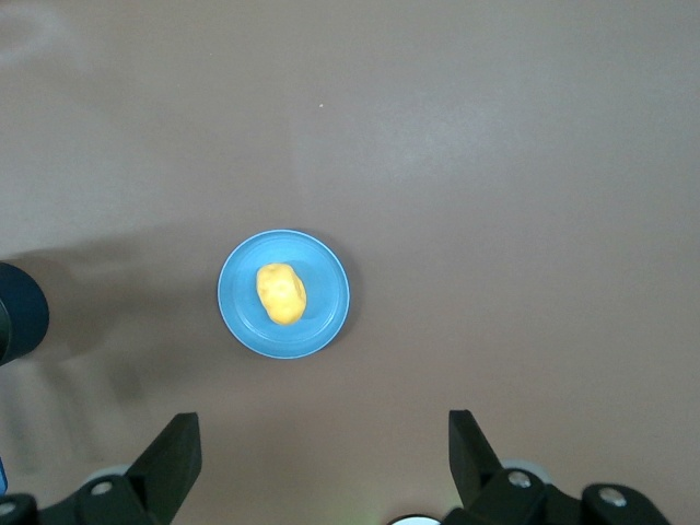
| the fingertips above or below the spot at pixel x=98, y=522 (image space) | Above. |
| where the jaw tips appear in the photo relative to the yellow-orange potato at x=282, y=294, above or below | Below. |
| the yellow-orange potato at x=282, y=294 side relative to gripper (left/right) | Left. |
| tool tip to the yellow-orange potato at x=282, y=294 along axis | 42.3cm. |
